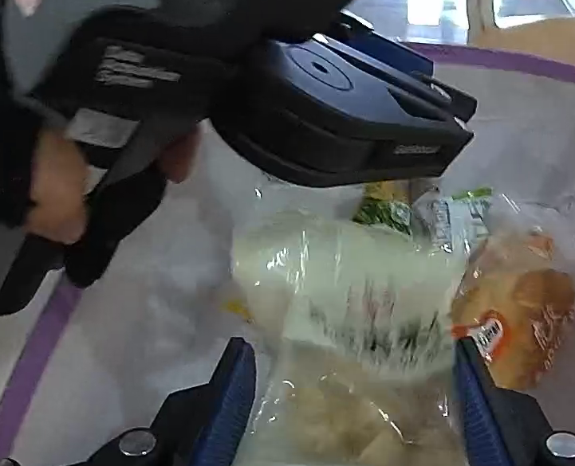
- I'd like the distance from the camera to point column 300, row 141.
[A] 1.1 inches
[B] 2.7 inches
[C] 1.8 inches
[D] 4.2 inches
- D
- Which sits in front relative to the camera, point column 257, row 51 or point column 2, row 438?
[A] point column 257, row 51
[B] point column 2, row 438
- A
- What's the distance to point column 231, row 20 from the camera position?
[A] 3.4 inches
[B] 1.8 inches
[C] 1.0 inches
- A
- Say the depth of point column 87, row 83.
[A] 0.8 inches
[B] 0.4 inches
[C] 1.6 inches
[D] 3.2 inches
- D
